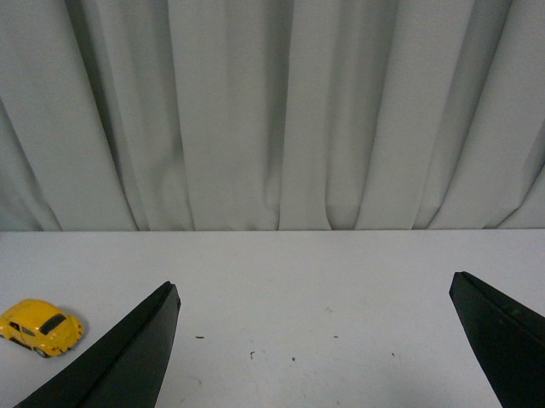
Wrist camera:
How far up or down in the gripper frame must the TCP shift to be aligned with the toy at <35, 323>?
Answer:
Move the gripper 21.8 centimeters down.
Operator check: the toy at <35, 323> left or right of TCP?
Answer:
Left, I think.
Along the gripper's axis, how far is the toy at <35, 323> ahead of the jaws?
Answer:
17.3 centimeters in the pointing direction.
